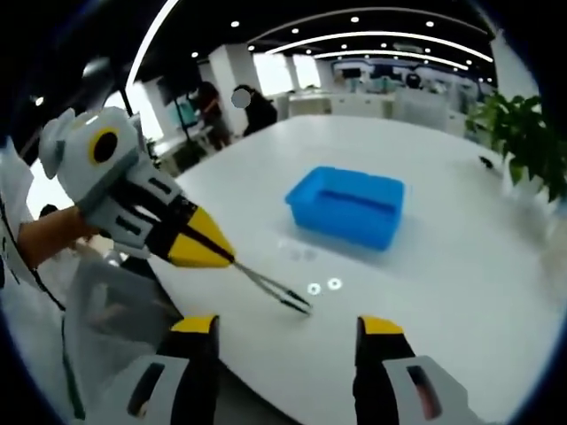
Question: Estimate the distance between the camera and the surface at (334, 374).
(1) 14.2 centimetres (2) 7.3 centimetres
Answer: 1

Question: Which one is less deep in the scene, the surface at (159, 292) or the surface at (389, 128)?
(1) the surface at (389, 128) (2) the surface at (159, 292)
Answer: 2

Question: farther from camera: the surface at (249, 96) or the surface at (206, 208)?
(1) the surface at (206, 208) (2) the surface at (249, 96)
Answer: 2

Question: Kindly provide the distance between the surface at (279, 273) and the surface at (159, 292).
(1) 39.6 centimetres (2) 22.1 centimetres (3) 12.3 centimetres (4) 71.0 centimetres
Answer: 2

Question: How far apart, point to point, are the surface at (206, 208) and the surface at (283, 88)?
(1) 136.9 centimetres (2) 355.7 centimetres (3) 220.6 centimetres (4) 573.4 centimetres
Answer: 4

Question: Camera distance of the surface at (283, 88)?
(1) 712.6 centimetres (2) 449.3 centimetres
Answer: 2

Question: Give the depth of the surface at (279, 273) relative to the camera.
(1) 5.5 centimetres (2) 25.3 centimetres (3) 11.8 centimetres
Answer: 2

